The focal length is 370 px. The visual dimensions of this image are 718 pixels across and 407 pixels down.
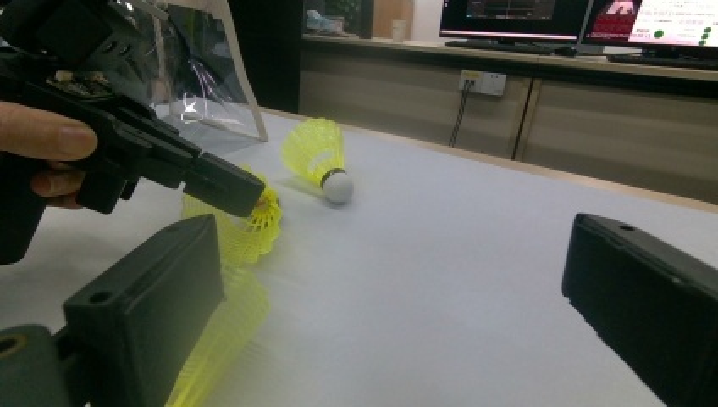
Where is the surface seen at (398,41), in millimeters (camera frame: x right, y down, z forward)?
(178, -710, 1618)

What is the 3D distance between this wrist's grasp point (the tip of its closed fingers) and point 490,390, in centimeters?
10.8

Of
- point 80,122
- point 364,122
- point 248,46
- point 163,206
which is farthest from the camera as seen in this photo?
point 364,122

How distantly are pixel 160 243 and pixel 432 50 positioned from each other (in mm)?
1558

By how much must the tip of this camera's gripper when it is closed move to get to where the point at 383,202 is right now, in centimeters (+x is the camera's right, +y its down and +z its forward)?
(1.4, -0.7, 22.2)

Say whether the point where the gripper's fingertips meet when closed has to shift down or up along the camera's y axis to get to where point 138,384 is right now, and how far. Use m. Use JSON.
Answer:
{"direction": "down", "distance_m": 0.020}

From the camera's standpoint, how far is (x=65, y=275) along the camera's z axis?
22.1 cm

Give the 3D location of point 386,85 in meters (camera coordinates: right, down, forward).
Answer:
(0.126, -0.516, 1.622)

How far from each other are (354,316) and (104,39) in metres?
0.195

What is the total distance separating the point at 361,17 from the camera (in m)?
1.736

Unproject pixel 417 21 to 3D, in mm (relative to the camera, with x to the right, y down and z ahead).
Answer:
(284, -874, 1765)

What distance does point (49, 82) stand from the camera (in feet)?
0.566

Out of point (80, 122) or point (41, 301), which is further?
point (41, 301)

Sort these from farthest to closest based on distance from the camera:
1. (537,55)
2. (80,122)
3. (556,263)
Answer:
(537,55) → (556,263) → (80,122)

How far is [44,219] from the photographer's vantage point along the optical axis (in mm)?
276

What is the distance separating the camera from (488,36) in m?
1.597

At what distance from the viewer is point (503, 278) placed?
0.241 metres

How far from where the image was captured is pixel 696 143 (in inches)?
46.28

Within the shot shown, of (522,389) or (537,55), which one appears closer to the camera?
(522,389)

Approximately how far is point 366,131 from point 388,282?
42.4 centimetres

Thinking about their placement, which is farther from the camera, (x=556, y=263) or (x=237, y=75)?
(x=237, y=75)

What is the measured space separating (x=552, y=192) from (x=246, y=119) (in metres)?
0.357

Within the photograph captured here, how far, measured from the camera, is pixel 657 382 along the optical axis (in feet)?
0.213

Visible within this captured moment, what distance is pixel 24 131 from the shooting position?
6.04 inches

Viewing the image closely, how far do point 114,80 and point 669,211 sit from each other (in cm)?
47.1

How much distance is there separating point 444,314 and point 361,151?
282 mm

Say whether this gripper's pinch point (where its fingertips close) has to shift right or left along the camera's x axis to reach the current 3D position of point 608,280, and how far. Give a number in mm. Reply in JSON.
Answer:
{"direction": "right", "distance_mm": 42}
